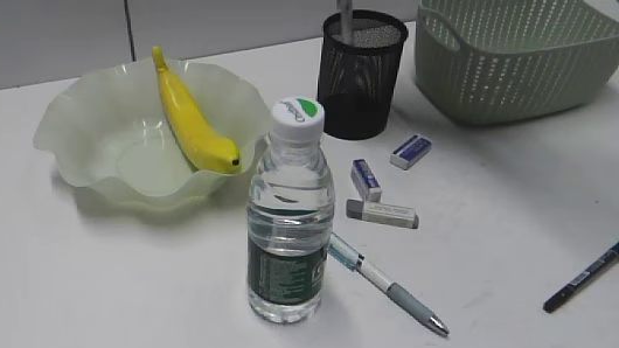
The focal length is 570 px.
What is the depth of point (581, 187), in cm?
54.7
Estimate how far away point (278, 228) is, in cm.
36.2
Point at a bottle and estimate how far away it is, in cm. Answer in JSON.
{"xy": [290, 201], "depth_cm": 35.0}
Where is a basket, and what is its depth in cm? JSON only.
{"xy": [498, 61], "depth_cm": 54.4}
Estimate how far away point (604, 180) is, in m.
0.554
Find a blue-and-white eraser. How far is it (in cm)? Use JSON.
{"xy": [412, 151], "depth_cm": 56.7}
